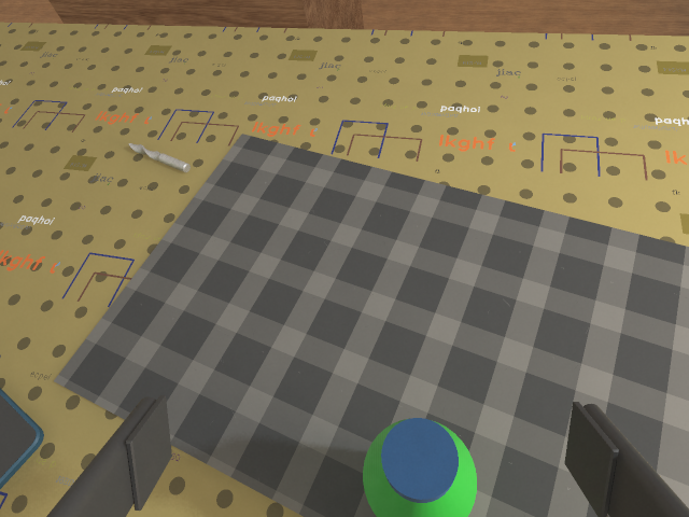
**Guess how far the bottle near (419,472) is from the lens.
Options: 0.052 m | 0.183 m | 0.097 m**
0.183 m

**Is the surface at (636,444) out past 0.2 m from the camera?
Options: Yes | No**
Yes

**the depth at the surface at (206,38)?
Options: 0.658 m | 2.154 m | 1.191 m**
0.658 m

**Give me the range from the camera to the surface at (47,32).
Options: 0.721 m | 1.332 m | 0.390 m | 0.211 m**
0.721 m

**I'd like to know the distance between the bottle near (419,472) and the surface at (18,147).
Options: 1.172 m | 2.201 m | 0.624 m**
0.624 m

**how far between the surface at (47,32) and the surface at (142,257)
Options: 0.234 m | 0.497 m | 1.056 m | 2.243 m**
0.497 m

**What distance separates the surface at (319,57) from the camera?
Options: 0.127 m | 0.601 m | 0.059 m | 0.277 m**
0.601 m

**what is distance between the surface at (206,38) and the surface at (489,421)
Options: 1.183 m | 0.605 m | 2.314 m | 0.309 m**
0.605 m

